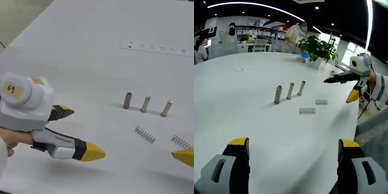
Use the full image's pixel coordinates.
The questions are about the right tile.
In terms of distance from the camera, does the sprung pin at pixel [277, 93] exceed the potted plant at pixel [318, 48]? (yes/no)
No

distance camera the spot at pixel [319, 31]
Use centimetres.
Looks like 439.3 centimetres.

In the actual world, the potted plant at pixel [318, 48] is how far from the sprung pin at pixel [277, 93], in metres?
0.668 metres or so.

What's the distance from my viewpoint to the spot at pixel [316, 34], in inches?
Roughly 181.0 inches from the viewpoint.

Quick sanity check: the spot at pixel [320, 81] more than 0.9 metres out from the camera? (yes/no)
No

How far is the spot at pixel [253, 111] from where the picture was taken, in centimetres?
The depth is 21.1 centimetres.

